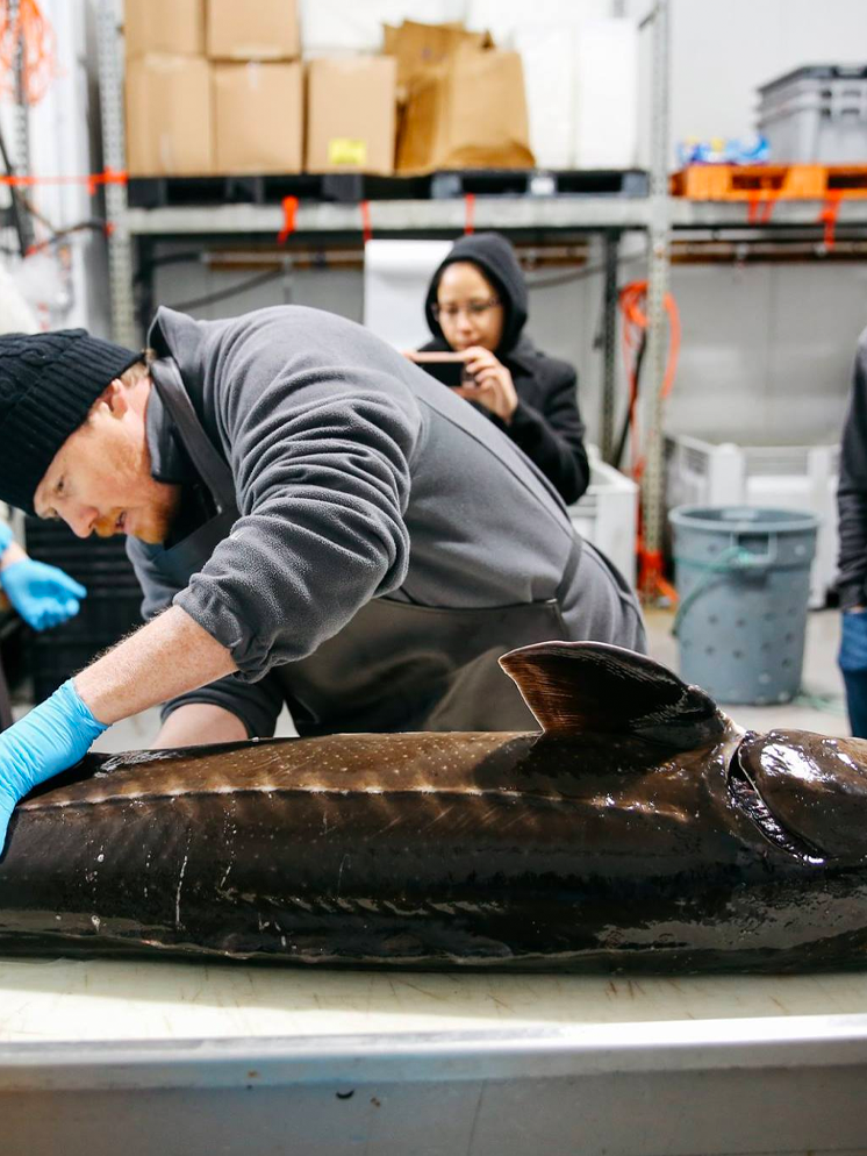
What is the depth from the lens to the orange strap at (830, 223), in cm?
569.9
